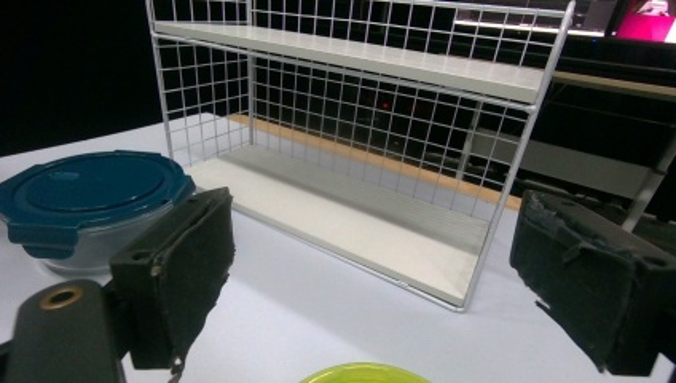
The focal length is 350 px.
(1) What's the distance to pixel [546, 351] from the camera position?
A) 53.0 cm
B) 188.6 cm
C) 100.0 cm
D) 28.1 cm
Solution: D) 28.1 cm
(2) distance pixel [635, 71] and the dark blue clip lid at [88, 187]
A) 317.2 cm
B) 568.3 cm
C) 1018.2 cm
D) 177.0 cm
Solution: D) 177.0 cm
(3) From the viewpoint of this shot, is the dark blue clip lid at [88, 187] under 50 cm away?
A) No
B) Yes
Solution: B) Yes
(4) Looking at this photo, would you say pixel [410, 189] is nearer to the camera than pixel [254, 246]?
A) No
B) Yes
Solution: A) No
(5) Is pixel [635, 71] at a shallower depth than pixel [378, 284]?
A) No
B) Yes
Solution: A) No
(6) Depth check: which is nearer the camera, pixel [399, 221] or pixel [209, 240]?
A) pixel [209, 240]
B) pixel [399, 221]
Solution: A) pixel [209, 240]
